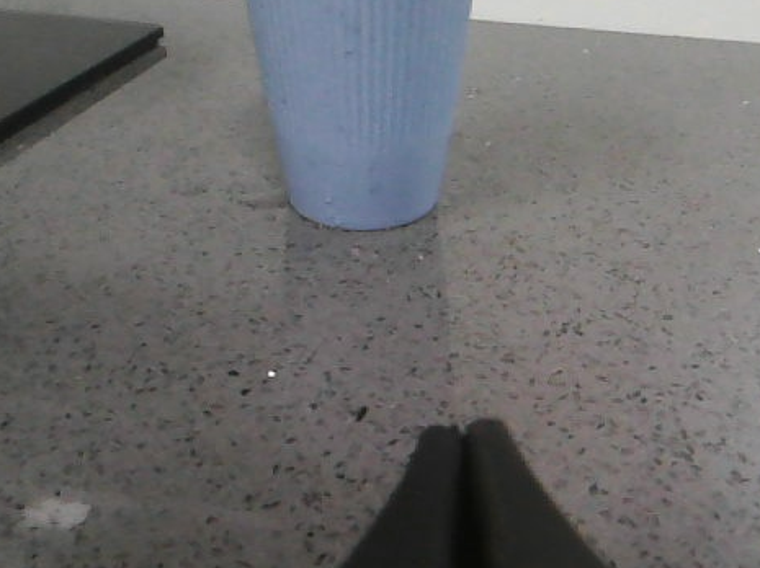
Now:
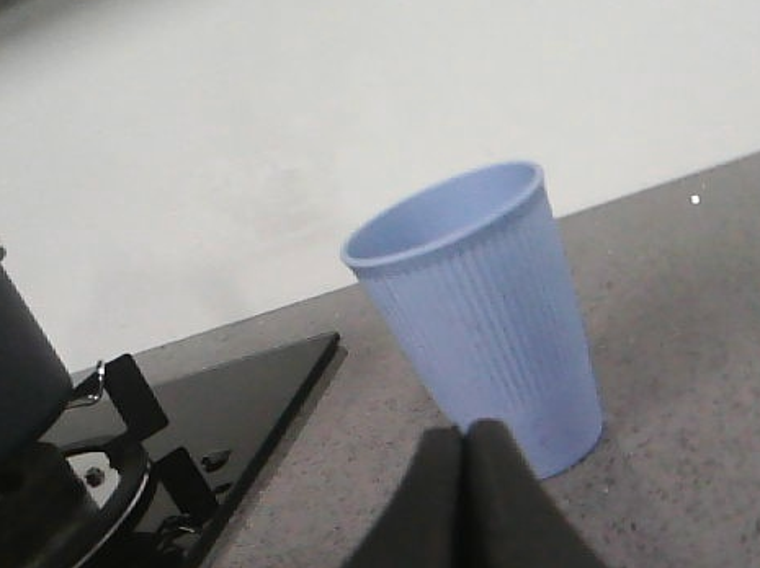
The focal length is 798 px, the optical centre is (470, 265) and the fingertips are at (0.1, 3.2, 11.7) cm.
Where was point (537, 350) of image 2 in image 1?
[408, 87]
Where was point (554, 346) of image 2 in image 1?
[426, 93]
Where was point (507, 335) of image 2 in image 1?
[384, 54]
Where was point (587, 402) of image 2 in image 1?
[433, 172]
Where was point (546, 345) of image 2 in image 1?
[419, 86]
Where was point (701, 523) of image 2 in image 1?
[509, 310]
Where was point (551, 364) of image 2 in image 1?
[415, 110]
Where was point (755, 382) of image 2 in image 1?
[596, 215]
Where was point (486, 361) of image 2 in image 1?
[349, 74]
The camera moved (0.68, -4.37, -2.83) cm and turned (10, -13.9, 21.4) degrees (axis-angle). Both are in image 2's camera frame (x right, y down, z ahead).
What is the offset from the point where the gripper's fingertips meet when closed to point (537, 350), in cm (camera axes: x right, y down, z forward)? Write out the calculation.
In image 1: (408, 87)
Lens distortion: small
Corrected for the turn = (408, 87) rotated by (-10, 13.9, -21.4) degrees = (564, 225)
Parallax in y = 225 - 350 = -125 px
Pixels from centre = 225 - 265 = -40 px
Depth = (focal length * move down - pixels from centre * move ahead) / parallax = (798 * (-4.37) - (-40) * (-2.83)) / (-125) = (-3487.26 - 113.2) / (-125) = -3600.46 / (-125) = 28.8 cm
Right of the camera = (x - centre x) * depth / focal length = (537 - 470) * 28.8 / 798 = 2.4 cm
Down from the camera = (y - centre y) * depth / focal length = (350 - 265) * 28.8 / 798 = 3.1 cm
From the fingertips = (right, down, depth) - fingertips = (2.4, 3.1, 28.8) - (0.1, 3.2, 11.7) = (2.3, -0.1, 17.1) cm
Between the fingers? no
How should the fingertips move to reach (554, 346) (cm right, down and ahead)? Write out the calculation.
In image 1: (426, 93)
Lens distortion: small
Corrected for the turn = (426, 93) rotated by (-10, 13.9, -21.4) degrees = (582, 223)
Parallax in y = 223 - 346 = -123 px
Pixels from centre = 223 - 265 = -42 px
Depth = (focal length * move down - pixels from centre * move ahead) / parallax = (798 * (-4.37) - (-42) * (-2.83)) / (-123) = (-3487.26 - 118.86) / (-123) = -3606.12 / (-123) = 29.3 cm
Right of the camera = (x - centre x) * depth / focal length = (554 - 470) * 29.3 / 798 = 3.1 cm
Down from the camera = (y - centre y) * depth / focal length = (346 - 265) * 29.3 / 798 = 3.0 cm
From the fingertips = (right, down, depth) - fingertips = (3.1, 3.0, 29.3) - (0.1, 3.2, 11.7) = (3.0, -0.2, 17.6) cm
Between the fingers? no
